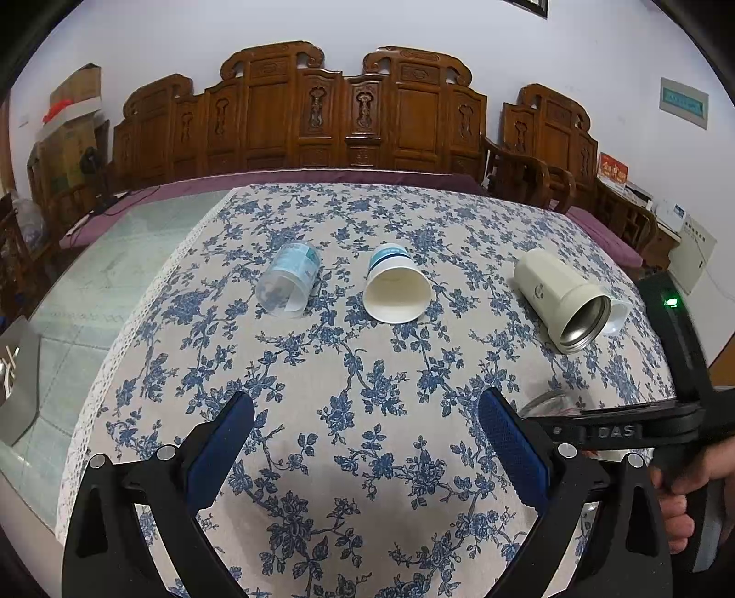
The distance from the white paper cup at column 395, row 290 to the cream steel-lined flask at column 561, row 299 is 191 mm.
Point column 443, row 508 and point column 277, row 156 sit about 1402 mm from each other.
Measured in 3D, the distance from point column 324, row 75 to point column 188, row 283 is 1228 mm.
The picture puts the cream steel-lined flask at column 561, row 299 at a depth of 264 mm.
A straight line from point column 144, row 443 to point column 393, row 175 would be 1199 mm long.
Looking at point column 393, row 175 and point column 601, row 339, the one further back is point column 393, row 175.
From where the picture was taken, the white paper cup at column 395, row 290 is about 293 mm away.
